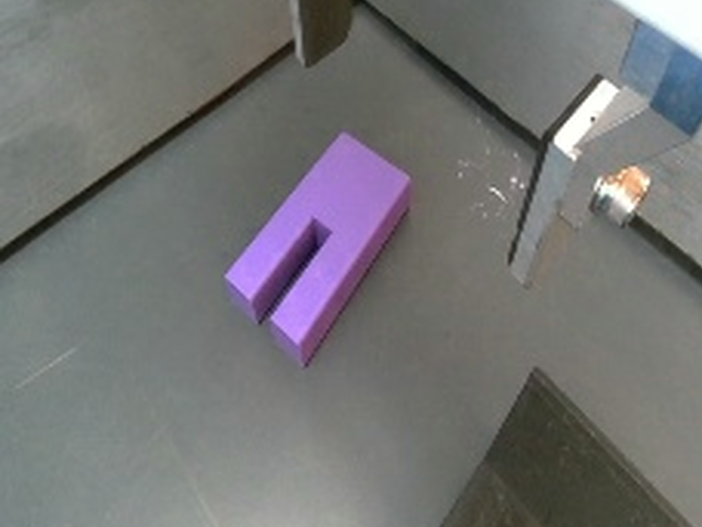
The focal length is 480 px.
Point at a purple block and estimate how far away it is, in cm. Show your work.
Pixel: (340, 217)
Opposite edges: (276, 214), (361, 275)
Size in pixels = √((361 − 276)² + (275 − 214)²) = 105 px
Real size ≈ 5.4 cm
Depth = focal length × real size ÷ size in pixels = 480 × 5.4 ÷ 105 = 24.7 cm
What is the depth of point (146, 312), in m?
0.263
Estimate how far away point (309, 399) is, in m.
0.241
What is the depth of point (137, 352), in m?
0.252
